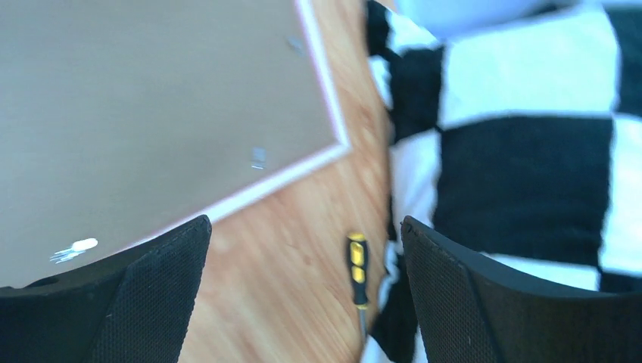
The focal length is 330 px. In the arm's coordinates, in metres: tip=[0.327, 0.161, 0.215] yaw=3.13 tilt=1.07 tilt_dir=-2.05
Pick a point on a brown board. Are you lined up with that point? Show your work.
Brown board: pixel (157, 88)
Spot straight below the gripper: (177, 205)
Offset right in the picture ≈ -0.021 m
Offset up in the picture ≈ 0.103 m
Picture right, in the arm's axes = (cos(yaw), sin(yaw)) = (cos(3.13), sin(3.13)) = (-1.000, 0.012)
Picture up, in the arm's axes = (-sin(yaw), cos(yaw)) = (-0.012, -1.000)
Move = offset right · picture right + offset up · picture up = -0.021 · (-1.000, 0.012) + 0.103 · (-0.012, -1.000) = (0.020, -0.103) m
Target = tip + move = (0.327, 0.161) + (0.020, -0.103) = (0.347, 0.058) m
Length of the move = √(0.020² + (-0.103)²) = 0.105 m
Lined up (within 0.02 m)? 0.105 ≥ 0.02, so no
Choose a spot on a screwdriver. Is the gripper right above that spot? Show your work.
Screwdriver: pixel (357, 245)
Spot straight below the gripper: (177, 205)
Offset right in the picture ≈ 0.212 m
Offset up in the picture ≈ -0.055 m
Picture right, in the arm's axes = (cos(yaw), sin(yaw)) = (cos(3.13), sin(3.13)) = (-1.000, 0.012)
Picture up, in the arm's axes = (-sin(yaw), cos(yaw)) = (-0.012, -1.000)
Move = offset right · picture right + offset up · picture up = 0.212 · (-1.000, 0.012) + (-0.055) · (-0.012, -1.000) = (-0.211, 0.058) m
Target = tip + move = (0.327, 0.161) + (-0.211, 0.058) = (0.116, 0.219) m
Length of the move = √((-0.211)² + 0.058²) = 0.219 m
Lined up (within 0.02 m)? 0.219 ≥ 0.02, so no
